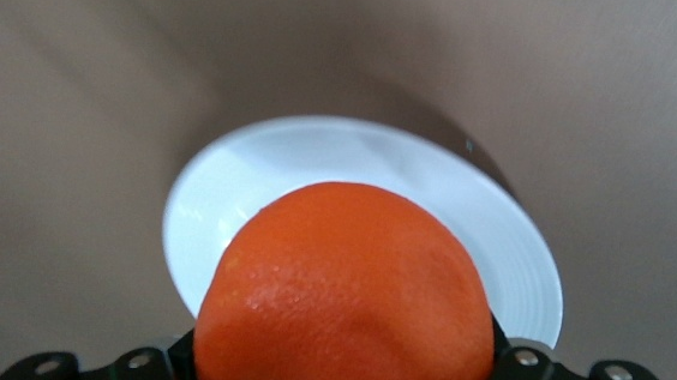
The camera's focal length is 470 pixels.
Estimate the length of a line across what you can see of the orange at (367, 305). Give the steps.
Physical span ≈ 6.9 cm
Edge pixels: (203, 305), (487, 305)
Span in pixels = 487 - 203 = 284 px
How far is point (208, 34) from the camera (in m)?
0.228
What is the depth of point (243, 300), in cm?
10.4
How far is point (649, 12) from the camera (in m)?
0.183
